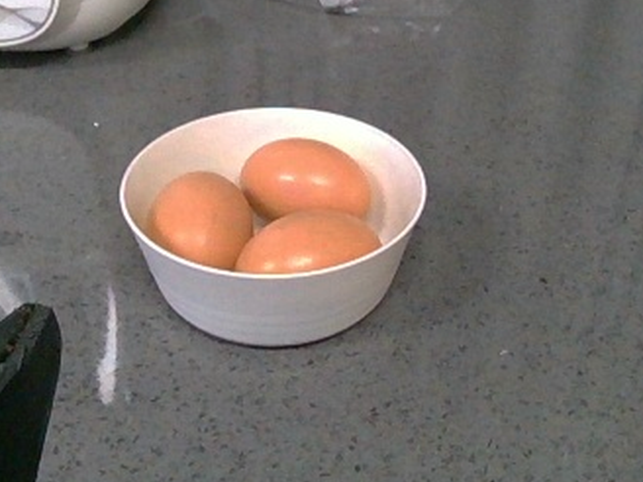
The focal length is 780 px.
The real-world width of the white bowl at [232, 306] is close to 106 mm.
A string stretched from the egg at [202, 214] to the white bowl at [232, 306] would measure 40 mm.
